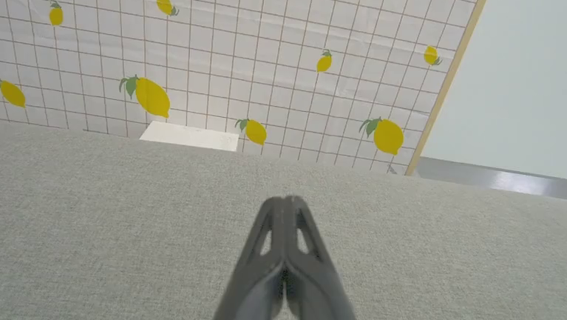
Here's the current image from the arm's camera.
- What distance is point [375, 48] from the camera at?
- Along the camera's viewing axis, point [375, 48] is 32.8 inches out.
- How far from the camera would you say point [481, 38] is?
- The z-distance from the camera to point [481, 38] is 39.2 inches.
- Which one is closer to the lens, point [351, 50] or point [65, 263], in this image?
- Of point [351, 50] and point [65, 263], nearest the camera position is point [65, 263].
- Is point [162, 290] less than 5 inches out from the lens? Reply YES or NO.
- NO
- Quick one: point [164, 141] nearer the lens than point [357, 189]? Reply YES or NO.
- NO
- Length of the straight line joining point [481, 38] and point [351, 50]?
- The direct distance between point [481, 38] and point [351, 50] works out to 16.5 inches.
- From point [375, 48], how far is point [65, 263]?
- Going straight from point [375, 48] to point [65, 263] covers 30.4 inches.
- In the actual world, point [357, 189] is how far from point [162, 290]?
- The actual distance between point [357, 189] and point [162, 290] is close to 8.9 inches.
